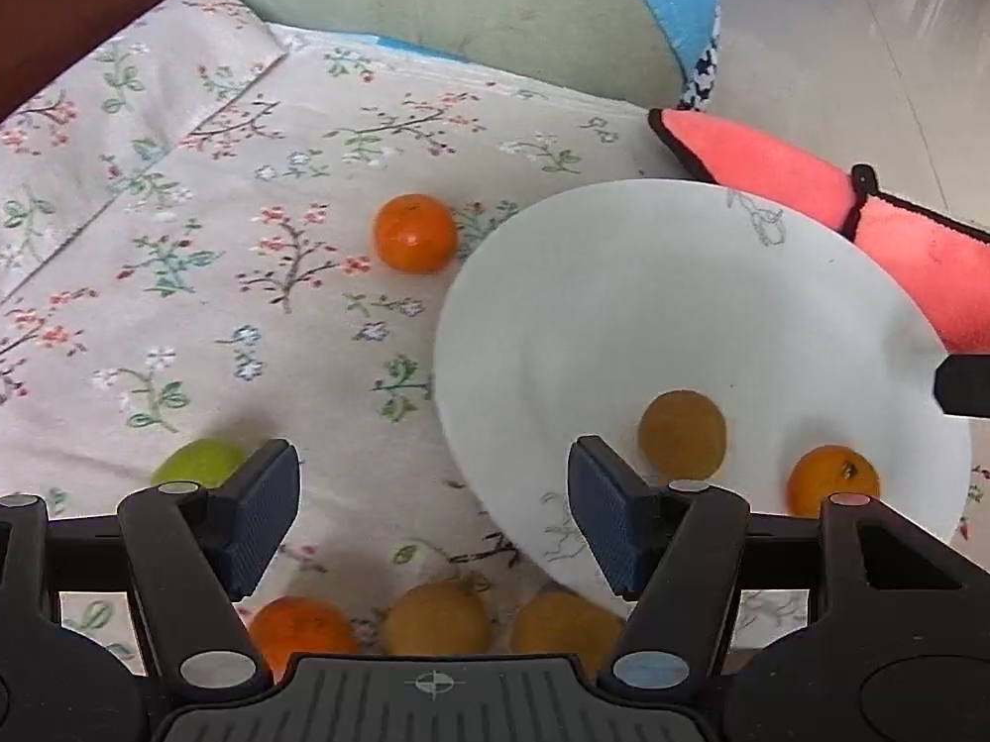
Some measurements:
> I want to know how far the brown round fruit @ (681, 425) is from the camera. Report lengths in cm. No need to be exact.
21 cm.
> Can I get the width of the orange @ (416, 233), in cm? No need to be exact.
3 cm.
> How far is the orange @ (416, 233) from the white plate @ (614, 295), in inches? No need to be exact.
3 in.
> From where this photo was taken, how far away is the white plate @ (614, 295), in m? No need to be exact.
0.28 m.
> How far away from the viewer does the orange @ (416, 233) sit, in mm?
279 mm.
